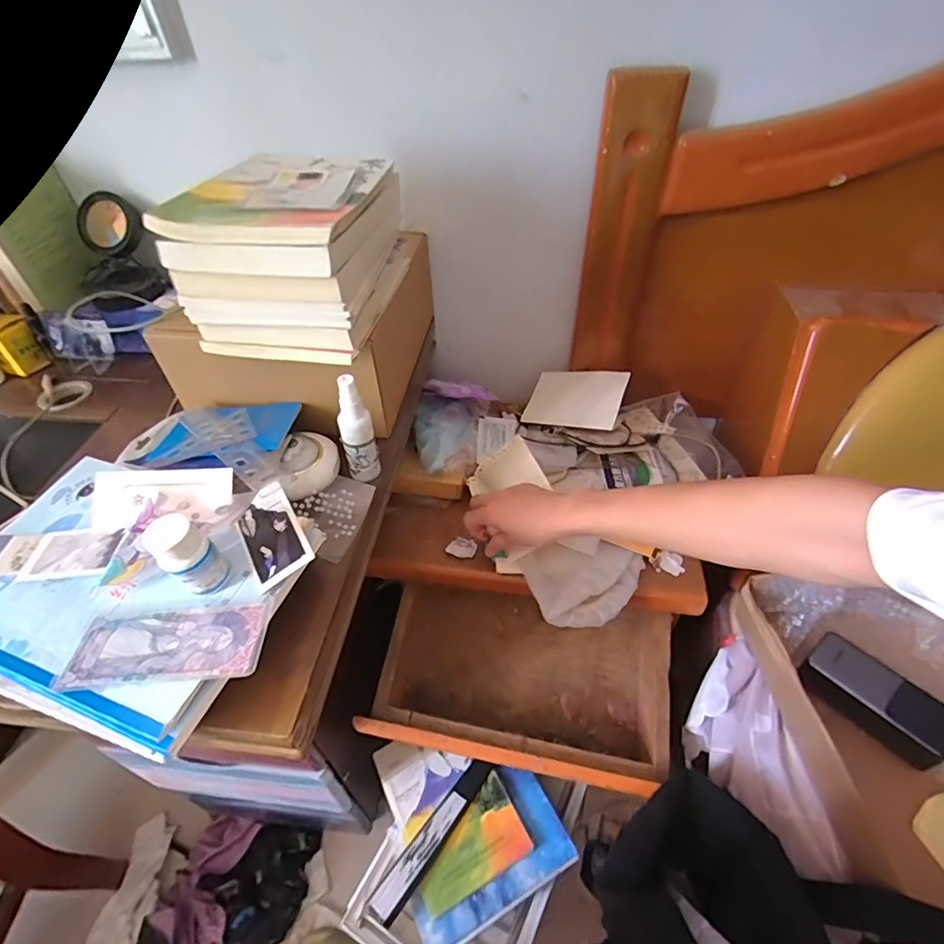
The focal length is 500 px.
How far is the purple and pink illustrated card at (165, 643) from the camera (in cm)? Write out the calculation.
Edge pixels: (69, 660), (265, 636)
Physical span ≈ 13.6 cm
Span in the image = √((265 − 69)² + (660 − 636)²) = 197 px
Depth = focal length × physical span / span in the image = 500 × 13.6 / 197 = 34.5 cm
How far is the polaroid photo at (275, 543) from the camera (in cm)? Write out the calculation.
Edge pixels: (254, 495), (292, 574)
Physical span ≈ 6.9 cm
Span in the image = √((292 − 254)² + (574 − 495)²) = 88 px
Depth = focal length × physical span / span in the image = 500 × 6.9 / 88 = 39.2 cm
